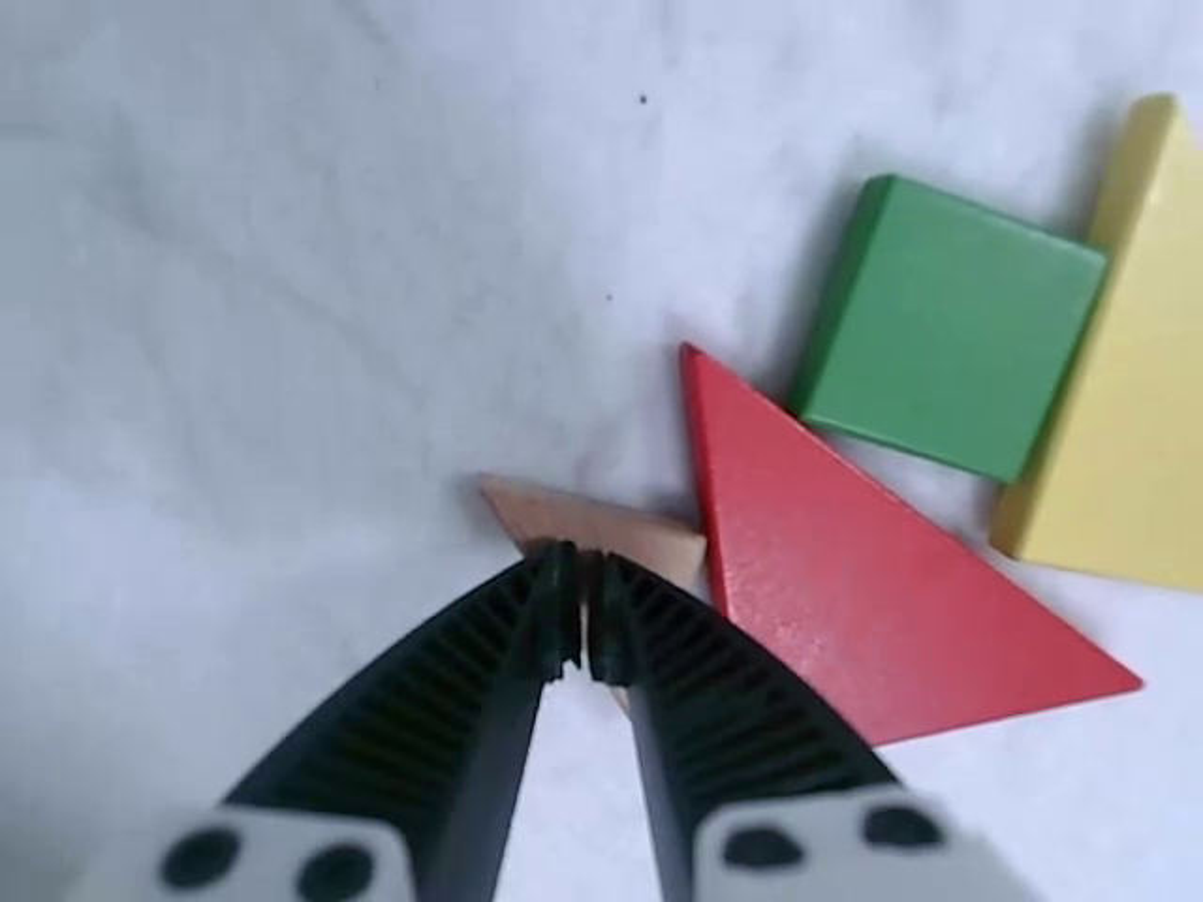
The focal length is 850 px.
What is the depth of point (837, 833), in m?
0.073
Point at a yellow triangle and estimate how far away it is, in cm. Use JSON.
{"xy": [1128, 416], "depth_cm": 12.2}
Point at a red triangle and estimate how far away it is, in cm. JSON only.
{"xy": [865, 585], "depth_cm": 12.8}
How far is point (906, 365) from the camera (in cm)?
11.7
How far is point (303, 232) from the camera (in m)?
0.116
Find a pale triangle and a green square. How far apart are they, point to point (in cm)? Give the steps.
Pale triangle: at (602, 532), depth ≈ 12.5 cm
Green square: at (950, 329), depth ≈ 11.6 cm
Offset in the image plane ≈ 5.5 cm
Depth offset = 12.5 - 11.6 = 0.9 cm
Straight-line distance = √(offset in the image plane² + depth offset²) = √(5.5² + 0.9²) = 5.6 cm
